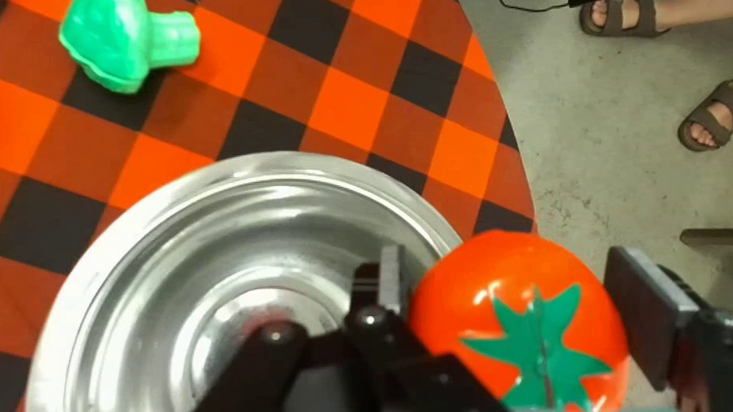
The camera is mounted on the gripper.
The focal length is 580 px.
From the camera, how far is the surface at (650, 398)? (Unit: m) 1.237 m
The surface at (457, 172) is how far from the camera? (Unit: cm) 36.7 cm
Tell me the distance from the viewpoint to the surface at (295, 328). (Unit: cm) 11.7 cm
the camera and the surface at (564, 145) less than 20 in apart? no
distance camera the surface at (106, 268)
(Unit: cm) 23.5 cm
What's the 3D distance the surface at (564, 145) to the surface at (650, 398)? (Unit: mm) 585 mm
